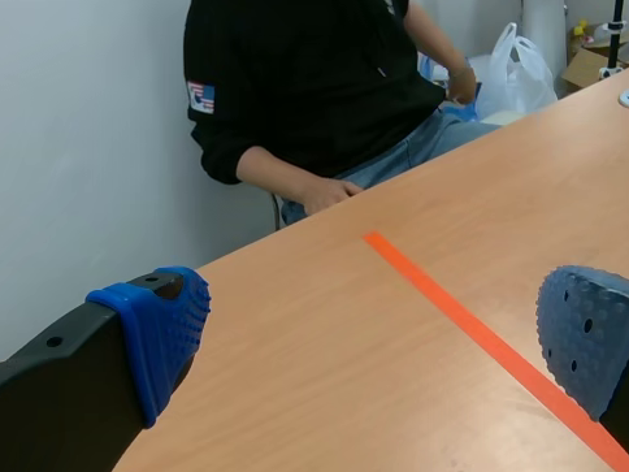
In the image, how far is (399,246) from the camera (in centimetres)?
58.2

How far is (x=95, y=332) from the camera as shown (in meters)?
0.087

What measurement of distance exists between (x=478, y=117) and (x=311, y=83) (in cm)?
125.8

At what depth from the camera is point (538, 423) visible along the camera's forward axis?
36.6 cm

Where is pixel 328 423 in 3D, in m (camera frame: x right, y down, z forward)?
(0.011, 0.155, 0.413)

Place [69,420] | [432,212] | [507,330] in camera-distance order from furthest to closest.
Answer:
[432,212]
[507,330]
[69,420]

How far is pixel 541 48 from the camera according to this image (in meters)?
2.165

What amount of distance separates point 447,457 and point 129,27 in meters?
0.867

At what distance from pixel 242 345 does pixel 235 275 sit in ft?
0.406

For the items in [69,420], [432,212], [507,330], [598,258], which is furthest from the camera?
[432,212]

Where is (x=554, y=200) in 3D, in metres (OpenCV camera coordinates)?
(0.275, -0.040, 0.578)

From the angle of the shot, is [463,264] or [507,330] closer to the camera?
[507,330]

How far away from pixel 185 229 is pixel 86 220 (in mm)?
213

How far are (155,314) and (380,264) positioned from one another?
1.555 feet

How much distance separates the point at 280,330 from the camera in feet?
1.695

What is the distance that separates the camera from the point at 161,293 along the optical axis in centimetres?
10.5

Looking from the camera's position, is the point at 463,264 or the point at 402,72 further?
the point at 402,72

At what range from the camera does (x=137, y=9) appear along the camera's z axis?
0.916m

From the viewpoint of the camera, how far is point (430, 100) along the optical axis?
105.8 cm

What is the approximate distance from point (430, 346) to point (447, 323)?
1.28 inches

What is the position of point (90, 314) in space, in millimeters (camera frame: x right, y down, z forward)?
(-41, 14, 93)

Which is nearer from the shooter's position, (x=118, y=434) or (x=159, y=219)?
(x=118, y=434)

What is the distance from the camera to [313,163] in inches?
39.49
